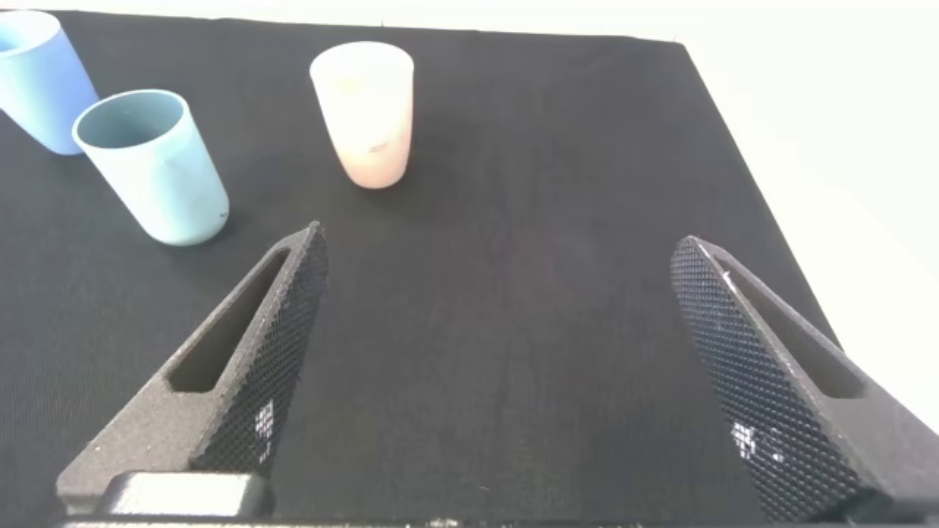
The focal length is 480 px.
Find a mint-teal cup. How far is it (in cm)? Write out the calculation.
Location: (156, 166)
Opposite edges: (119, 196), (199, 134)
Size in pixels = √((199 - 119)² + (196 - 134)²) = 101 px
Physical size ≈ 7.1 cm
Depth = focal length × physical size / size in pixels = 480 × 7.1 / 101 = 33.7 cm
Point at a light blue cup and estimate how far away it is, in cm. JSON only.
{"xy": [41, 77], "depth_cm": 38.6}
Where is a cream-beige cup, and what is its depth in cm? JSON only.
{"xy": [364, 109], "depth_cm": 35.7}
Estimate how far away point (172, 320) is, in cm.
33.5
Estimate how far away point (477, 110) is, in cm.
52.0
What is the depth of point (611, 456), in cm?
28.7
